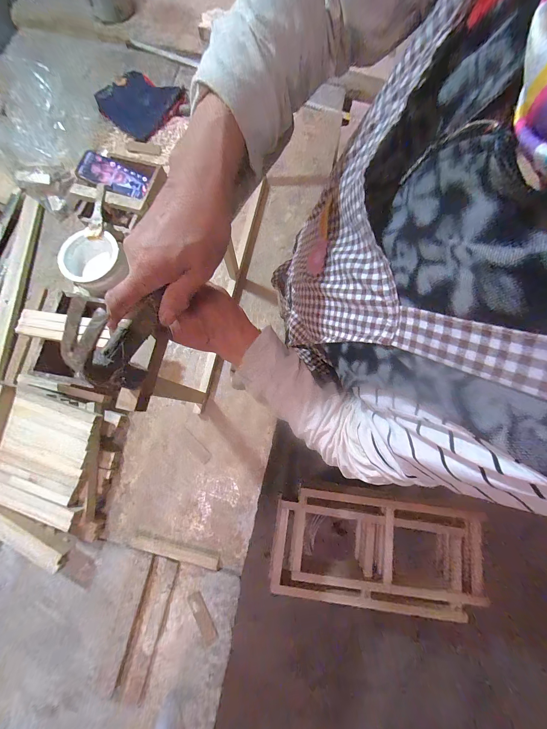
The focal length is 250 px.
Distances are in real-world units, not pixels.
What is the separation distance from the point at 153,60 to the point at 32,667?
1503mm

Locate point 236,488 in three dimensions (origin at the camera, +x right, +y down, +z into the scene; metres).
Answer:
(-0.079, 0.267, 0.532)

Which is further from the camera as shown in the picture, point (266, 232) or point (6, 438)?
point (266, 232)

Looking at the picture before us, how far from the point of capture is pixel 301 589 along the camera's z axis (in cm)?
81.6

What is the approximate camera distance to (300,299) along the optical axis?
0.327 meters

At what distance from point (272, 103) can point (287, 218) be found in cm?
49.3

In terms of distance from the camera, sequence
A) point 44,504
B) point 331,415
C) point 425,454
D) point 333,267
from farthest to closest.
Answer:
point 44,504 > point 331,415 > point 333,267 > point 425,454

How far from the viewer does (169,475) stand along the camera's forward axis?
1.742ft

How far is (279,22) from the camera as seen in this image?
0.646ft

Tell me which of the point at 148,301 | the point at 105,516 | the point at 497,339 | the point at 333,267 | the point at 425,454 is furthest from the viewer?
the point at 105,516

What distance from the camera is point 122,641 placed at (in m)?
0.457

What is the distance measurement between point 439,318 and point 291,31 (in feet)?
0.866

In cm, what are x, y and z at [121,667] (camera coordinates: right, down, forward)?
(-27.7, 55.2, 45.1)

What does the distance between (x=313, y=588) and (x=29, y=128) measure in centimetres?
156.3

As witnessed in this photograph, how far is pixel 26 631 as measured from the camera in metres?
0.461

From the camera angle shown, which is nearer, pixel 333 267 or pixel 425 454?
pixel 425 454

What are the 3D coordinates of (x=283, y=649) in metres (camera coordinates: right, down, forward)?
(0.046, 1.243, 1.079)

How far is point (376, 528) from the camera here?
86.9 cm

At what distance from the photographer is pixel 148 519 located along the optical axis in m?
0.511

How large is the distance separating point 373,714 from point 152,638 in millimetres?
994

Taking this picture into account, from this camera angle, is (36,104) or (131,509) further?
(36,104)

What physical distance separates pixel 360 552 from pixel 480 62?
3.625 ft

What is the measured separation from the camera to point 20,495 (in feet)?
1.488
